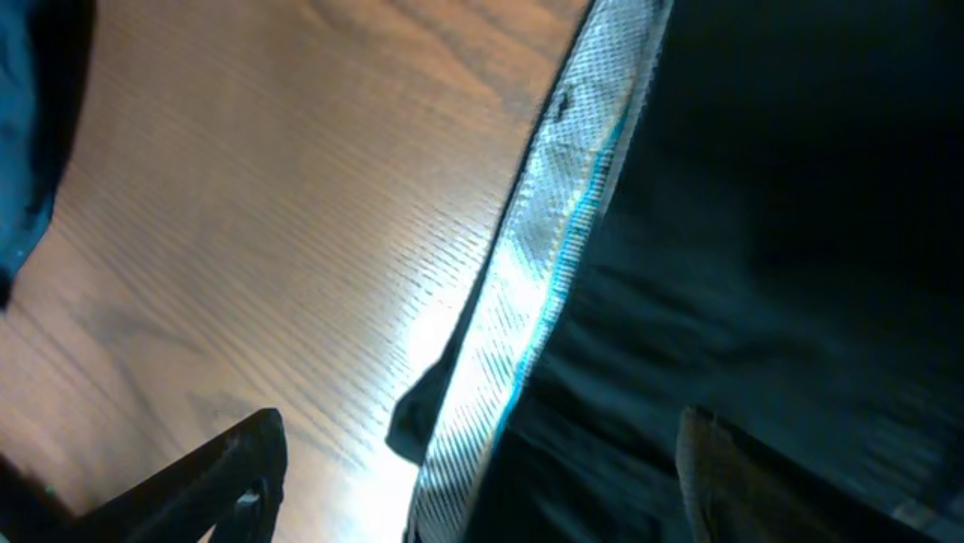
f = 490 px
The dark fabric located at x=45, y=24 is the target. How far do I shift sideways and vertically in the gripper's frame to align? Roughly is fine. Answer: 9 in left, 3 in up.
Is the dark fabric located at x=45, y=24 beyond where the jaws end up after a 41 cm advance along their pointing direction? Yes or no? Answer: No.
